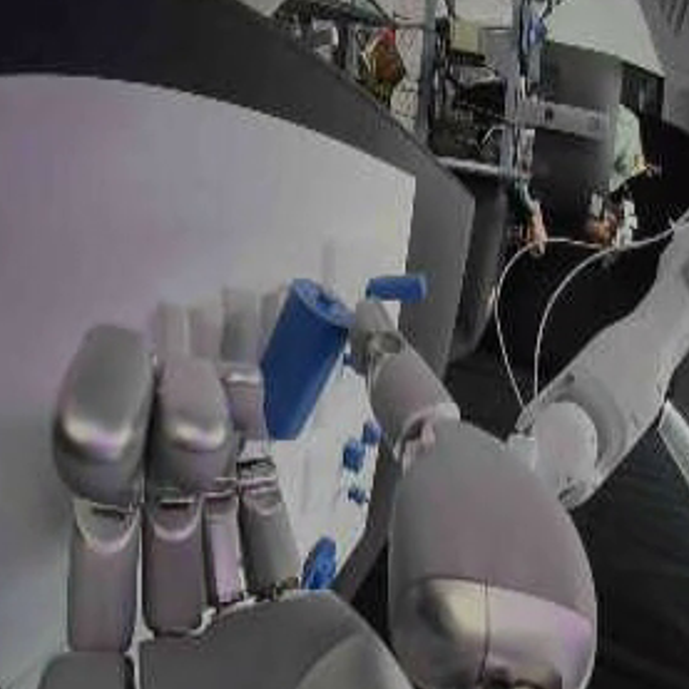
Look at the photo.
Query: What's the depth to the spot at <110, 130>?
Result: 86 millimetres
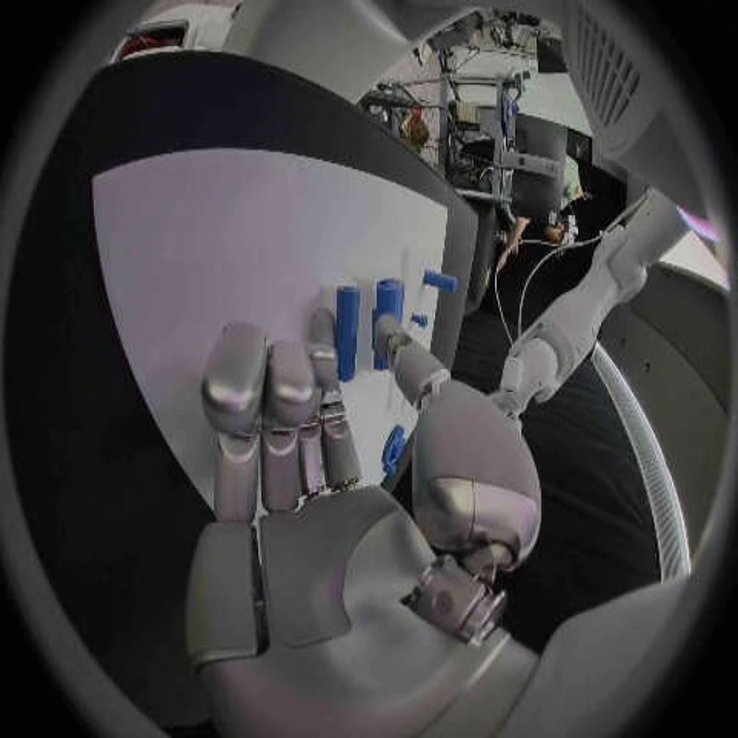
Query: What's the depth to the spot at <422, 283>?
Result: 262 millimetres
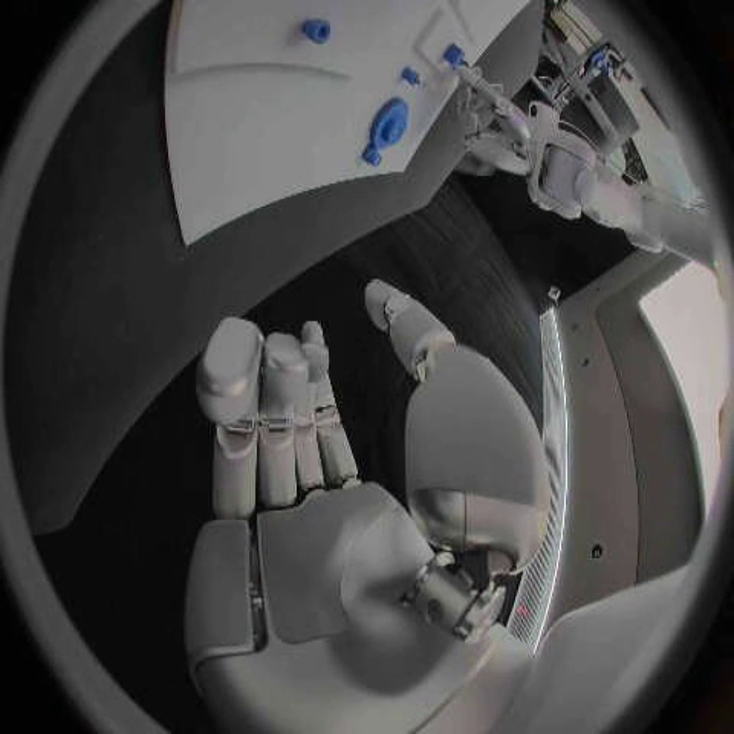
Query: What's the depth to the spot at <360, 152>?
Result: 212 millimetres
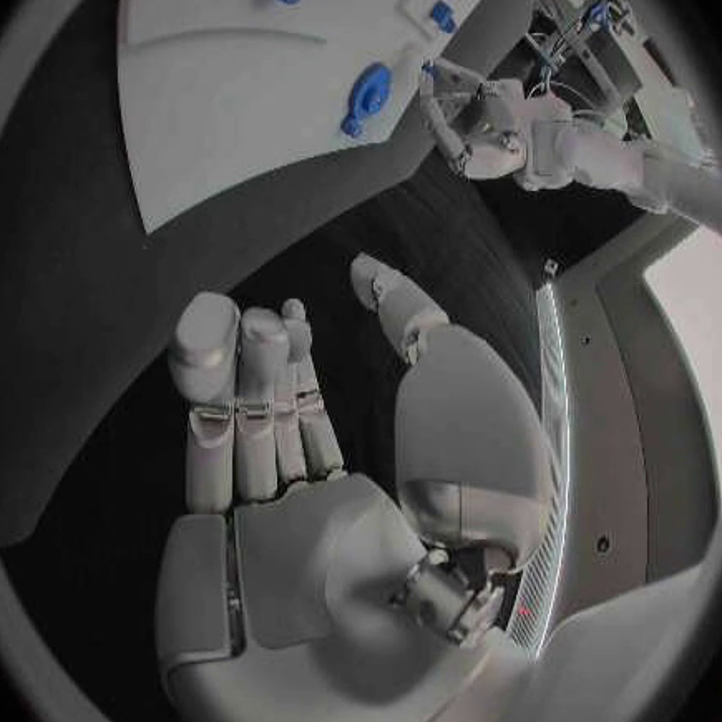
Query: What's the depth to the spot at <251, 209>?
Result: 223 millimetres
